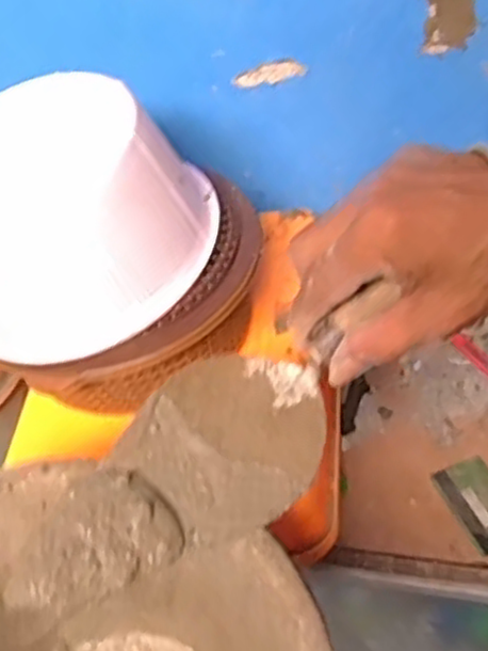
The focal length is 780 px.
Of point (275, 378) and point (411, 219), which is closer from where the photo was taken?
point (411, 219)

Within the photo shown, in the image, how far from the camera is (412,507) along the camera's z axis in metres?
0.68

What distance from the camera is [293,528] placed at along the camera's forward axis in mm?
543

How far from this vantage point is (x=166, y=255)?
20.70 inches

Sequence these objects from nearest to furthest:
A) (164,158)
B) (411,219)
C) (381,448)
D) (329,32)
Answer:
(411,219), (164,158), (329,32), (381,448)

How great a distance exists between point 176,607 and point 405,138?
1.454 feet

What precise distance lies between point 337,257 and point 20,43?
477 mm

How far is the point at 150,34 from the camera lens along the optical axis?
0.66 m

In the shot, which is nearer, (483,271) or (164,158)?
(483,271)

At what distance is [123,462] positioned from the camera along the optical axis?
0.36m

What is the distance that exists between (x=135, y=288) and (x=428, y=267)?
257 mm

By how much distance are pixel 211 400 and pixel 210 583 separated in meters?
0.11

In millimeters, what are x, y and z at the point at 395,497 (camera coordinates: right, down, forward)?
(134, 152, 688)

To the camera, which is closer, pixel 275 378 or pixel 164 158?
pixel 275 378

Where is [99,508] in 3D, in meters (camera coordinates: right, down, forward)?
(-0.063, 0.080, 0.344)

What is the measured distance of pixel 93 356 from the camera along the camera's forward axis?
21.18 inches

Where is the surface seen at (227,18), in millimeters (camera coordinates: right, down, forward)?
(-13, -251, 636)

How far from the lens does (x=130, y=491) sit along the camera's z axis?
35.0cm

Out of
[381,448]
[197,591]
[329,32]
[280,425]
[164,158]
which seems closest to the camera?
[280,425]

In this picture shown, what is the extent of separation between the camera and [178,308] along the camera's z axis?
0.55 meters

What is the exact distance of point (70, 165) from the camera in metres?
0.51

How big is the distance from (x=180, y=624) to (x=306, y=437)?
16.1 cm

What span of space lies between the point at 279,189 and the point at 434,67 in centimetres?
19.2
